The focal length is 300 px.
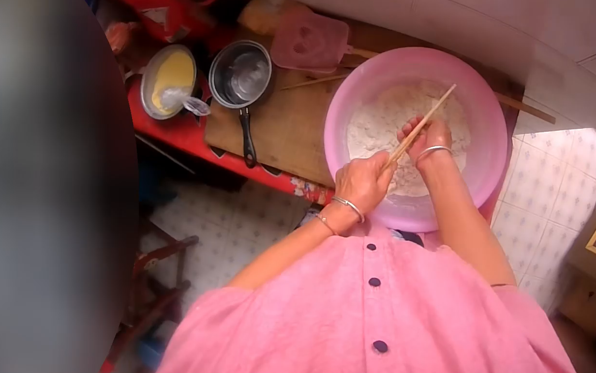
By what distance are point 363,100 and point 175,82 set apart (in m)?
0.550

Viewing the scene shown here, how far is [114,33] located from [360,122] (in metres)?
0.731

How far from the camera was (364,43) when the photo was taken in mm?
616

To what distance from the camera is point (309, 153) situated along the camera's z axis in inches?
27.16

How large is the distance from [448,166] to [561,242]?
1.455 metres

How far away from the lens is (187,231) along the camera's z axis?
1668mm

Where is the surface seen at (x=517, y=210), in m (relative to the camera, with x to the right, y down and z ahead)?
(1.060, 0.130, 1.169)

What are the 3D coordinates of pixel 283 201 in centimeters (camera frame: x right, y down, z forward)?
(-7.3, 7.1, 146.3)

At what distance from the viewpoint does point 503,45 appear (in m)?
0.468

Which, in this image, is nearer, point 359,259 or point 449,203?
point 359,259

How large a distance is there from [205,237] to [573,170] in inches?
81.21

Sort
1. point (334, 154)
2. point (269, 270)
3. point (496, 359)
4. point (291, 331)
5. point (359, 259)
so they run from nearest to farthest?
point (496, 359), point (291, 331), point (359, 259), point (269, 270), point (334, 154)

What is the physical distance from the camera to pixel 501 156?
45.4 cm

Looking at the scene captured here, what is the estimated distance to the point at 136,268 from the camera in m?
1.208

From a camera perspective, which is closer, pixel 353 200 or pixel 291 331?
pixel 291 331

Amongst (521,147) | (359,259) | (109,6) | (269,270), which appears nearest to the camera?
(359,259)

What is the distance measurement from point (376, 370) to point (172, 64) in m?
0.870

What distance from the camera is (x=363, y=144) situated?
0.592m

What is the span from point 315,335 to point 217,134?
62.4 centimetres

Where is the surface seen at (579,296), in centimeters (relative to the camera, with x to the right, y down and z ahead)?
(153.0, 66.6, 102.4)

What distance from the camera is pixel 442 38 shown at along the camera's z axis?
51.7cm

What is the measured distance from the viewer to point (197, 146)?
0.799 m
